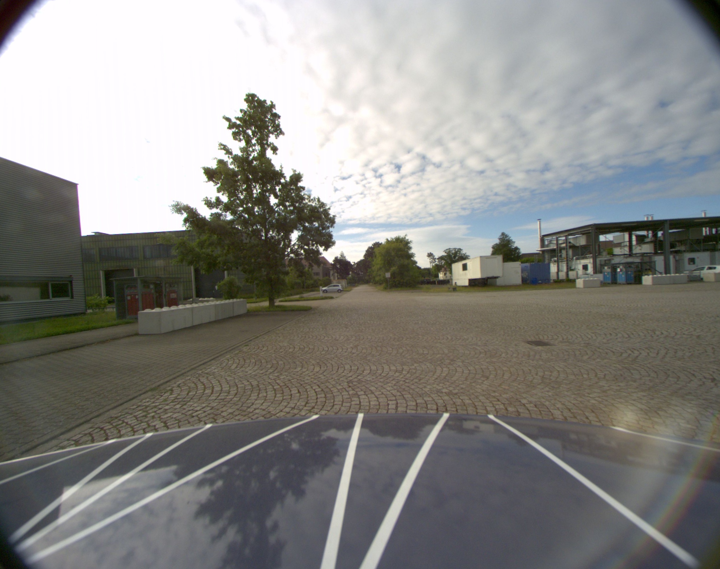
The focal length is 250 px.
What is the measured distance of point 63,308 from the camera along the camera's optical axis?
15.3m

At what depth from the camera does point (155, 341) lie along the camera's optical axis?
329 inches

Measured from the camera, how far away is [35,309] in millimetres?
13901

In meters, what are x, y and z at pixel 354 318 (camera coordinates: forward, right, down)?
(12.40, -0.33, 1.51)

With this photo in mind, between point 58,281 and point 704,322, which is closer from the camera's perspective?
point 704,322

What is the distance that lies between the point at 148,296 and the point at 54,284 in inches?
264

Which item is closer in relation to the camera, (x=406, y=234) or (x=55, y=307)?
(x=55, y=307)

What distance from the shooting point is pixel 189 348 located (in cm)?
716

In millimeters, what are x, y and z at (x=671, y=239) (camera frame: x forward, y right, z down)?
(32201, 39477, -6053)

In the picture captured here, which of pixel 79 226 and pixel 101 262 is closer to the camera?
pixel 79 226

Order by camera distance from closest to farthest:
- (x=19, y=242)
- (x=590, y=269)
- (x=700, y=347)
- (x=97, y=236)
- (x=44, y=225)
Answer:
(x=700, y=347) → (x=19, y=242) → (x=44, y=225) → (x=590, y=269) → (x=97, y=236)

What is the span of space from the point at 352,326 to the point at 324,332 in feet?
5.04

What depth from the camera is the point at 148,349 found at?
23.5ft

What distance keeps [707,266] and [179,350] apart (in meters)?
45.1

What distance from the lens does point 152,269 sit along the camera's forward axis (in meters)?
36.6

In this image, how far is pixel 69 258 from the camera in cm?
1565

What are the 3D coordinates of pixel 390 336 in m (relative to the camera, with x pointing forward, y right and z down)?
(8.22, 0.96, 1.59)

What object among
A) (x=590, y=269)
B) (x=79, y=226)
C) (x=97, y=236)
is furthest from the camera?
(x=97, y=236)

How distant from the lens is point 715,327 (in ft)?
23.1

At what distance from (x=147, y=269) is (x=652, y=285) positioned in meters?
59.4

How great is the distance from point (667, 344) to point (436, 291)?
2488 cm

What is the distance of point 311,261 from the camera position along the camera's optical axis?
18.3 meters

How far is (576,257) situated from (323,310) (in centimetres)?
3359
